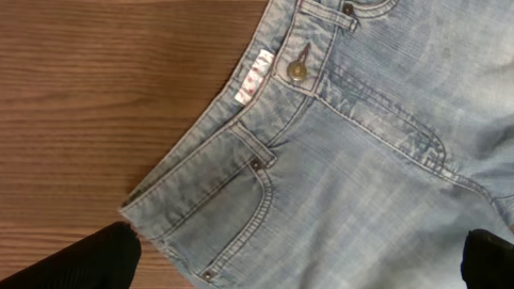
the denim less than 10cm from the end effector fingertips
Write 1 for yes and 0 for no.
0

